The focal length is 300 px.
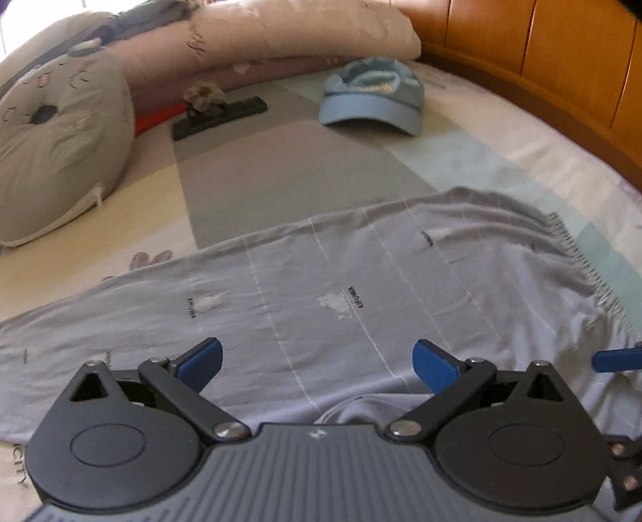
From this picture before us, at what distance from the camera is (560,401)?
0.062 metres

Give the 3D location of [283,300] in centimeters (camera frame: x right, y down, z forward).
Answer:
(-2.4, 2.1, 21.1)

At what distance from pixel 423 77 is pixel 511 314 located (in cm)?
64.7

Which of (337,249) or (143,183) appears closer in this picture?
(337,249)

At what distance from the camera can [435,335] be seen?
0.610 feet

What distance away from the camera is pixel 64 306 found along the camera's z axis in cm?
21.3

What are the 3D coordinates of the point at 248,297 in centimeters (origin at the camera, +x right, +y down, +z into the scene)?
(-5.0, 1.9, 21.5)

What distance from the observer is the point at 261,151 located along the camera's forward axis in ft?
1.140

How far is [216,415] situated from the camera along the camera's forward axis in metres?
0.067

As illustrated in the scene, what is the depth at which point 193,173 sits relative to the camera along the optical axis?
327mm

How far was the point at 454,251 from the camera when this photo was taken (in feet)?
0.759

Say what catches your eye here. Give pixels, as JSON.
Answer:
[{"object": "wooden headboard", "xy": [562, 68]}]

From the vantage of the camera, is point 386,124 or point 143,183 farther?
point 386,124

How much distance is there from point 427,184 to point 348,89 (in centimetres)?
22.1

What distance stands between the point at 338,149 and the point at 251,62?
37.7 cm

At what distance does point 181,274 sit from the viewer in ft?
0.760

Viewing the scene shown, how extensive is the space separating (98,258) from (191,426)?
27.5 centimetres

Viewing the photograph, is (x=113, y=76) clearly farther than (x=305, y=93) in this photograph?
No
